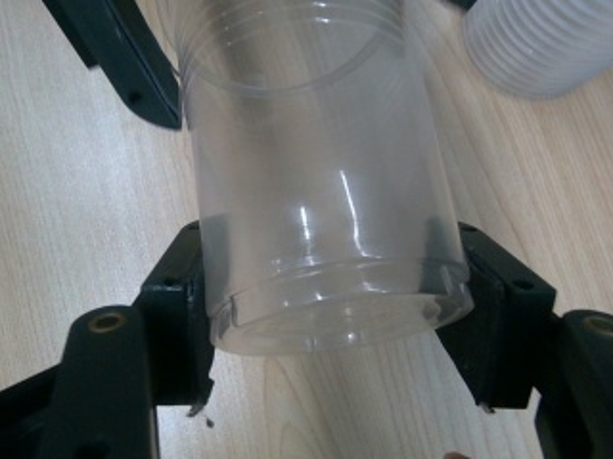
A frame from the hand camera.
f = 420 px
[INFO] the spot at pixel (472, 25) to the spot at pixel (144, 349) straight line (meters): 0.208
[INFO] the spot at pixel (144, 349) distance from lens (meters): 0.060
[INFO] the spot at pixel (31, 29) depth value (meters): 0.185
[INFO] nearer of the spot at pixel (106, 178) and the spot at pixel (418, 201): spot at pixel (418, 201)
